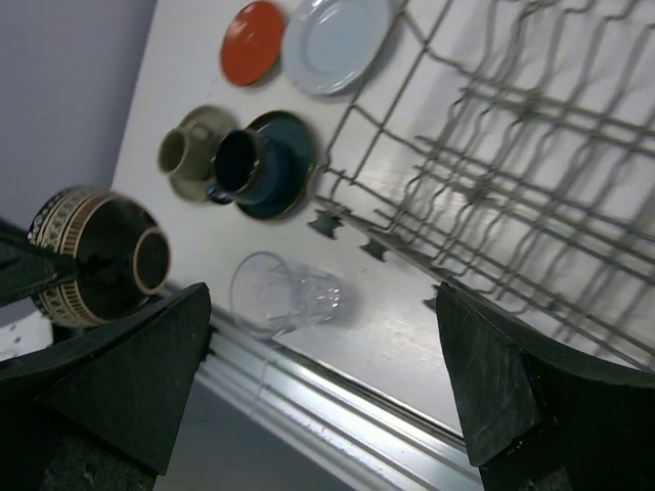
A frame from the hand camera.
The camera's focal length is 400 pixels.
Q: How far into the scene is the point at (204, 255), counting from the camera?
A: Close to 571 mm.
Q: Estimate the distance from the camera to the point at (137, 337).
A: It's about 96 mm away.
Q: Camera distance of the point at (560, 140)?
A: It's roughly 336 mm from the lens.
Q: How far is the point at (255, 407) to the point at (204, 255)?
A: I get 220 mm.
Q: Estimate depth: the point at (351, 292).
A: About 432 mm from the camera.
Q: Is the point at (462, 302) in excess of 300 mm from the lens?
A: No.
